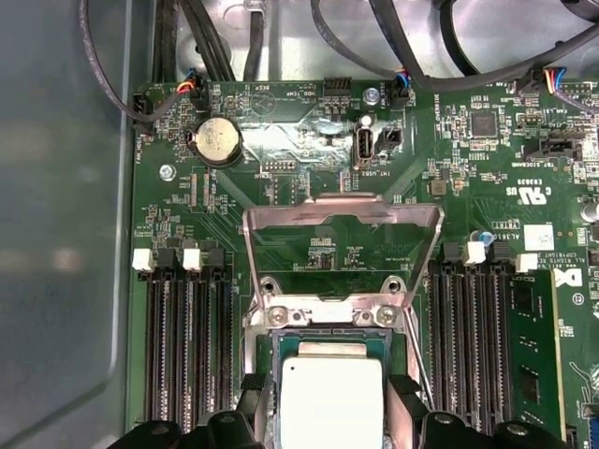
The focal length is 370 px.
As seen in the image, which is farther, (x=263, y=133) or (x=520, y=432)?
(x=263, y=133)

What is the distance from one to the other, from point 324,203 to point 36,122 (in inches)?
3.66

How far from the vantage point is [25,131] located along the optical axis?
0.11m

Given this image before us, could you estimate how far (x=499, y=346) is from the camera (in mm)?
158

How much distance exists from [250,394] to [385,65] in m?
0.17

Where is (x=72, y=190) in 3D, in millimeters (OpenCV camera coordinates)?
(-81, -14, 132)

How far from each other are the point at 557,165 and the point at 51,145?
0.676ft

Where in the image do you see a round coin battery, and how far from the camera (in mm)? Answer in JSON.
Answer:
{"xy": [217, 140], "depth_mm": 166}

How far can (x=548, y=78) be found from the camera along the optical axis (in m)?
0.15

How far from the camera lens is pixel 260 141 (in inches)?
6.75

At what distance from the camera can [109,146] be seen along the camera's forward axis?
0.16 meters

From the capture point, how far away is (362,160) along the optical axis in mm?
160

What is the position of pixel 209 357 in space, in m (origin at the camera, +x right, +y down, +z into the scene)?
(-0.039, 0.056, 0.161)

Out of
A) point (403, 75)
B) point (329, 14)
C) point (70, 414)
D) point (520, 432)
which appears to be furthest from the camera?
point (329, 14)

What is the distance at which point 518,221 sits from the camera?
0.17m

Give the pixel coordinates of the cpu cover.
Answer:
[342, 209]

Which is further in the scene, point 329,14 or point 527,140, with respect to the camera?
point 329,14

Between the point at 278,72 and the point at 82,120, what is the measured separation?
97 millimetres

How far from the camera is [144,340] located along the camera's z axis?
161mm
